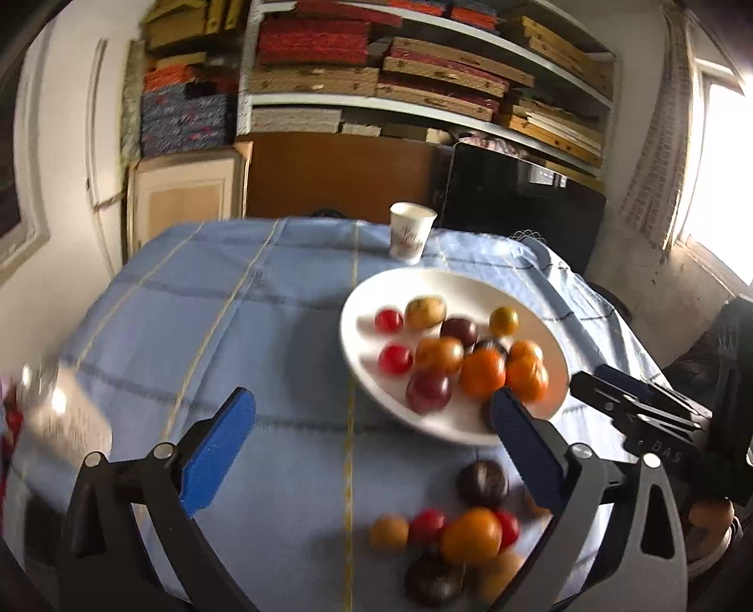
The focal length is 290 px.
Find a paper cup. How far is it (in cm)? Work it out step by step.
Location: (412, 221)
Edge pixels: (391, 225), (427, 239)
Apparent size = sqrt((427 - 391)**2 + (239 - 225)**2) = 39 px
Physical size ~ 6.2 cm
Depth = focal length * physical size / apparent size = 290 * 6.2 / 39 = 46.1 cm
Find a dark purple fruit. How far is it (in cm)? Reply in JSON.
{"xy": [461, 328], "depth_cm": 28.7}
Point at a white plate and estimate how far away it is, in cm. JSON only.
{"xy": [471, 298], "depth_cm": 38.2}
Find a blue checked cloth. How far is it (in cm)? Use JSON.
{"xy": [212, 309], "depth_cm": 31.6}
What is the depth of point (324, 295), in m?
0.372
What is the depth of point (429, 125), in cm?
116.2
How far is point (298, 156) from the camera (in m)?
1.087
